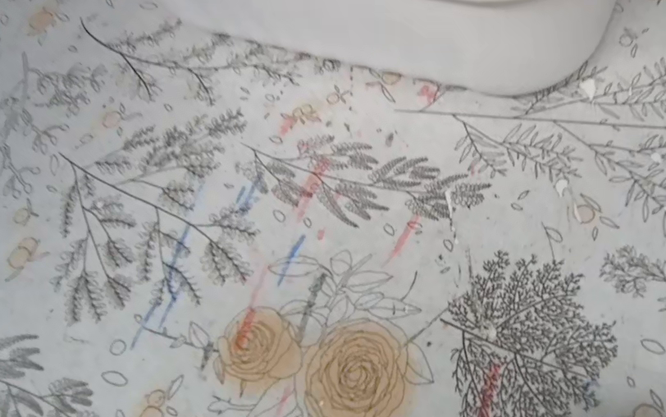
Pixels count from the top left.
Need depth of the spot at (x=442, y=375) from the camera.

About 18.4 cm from the camera.

So how far away from us is the spot at (x=230, y=176) in this picture?

Depth: 25.9 cm.

Figure out whether the spot at (x=540, y=165) or the spot at (x=34, y=364) is nearer the camera.

The spot at (x=540, y=165) is nearer the lens.

At what distance from the camera does the spot at (x=212, y=193) appear?

Close to 25.7 cm.

distance camera the spot at (x=146, y=37)

That's 32.2 cm.

So is the spot at (x=212, y=317) further from the camera than 10 cm, would you say? Reply YES or NO.

YES

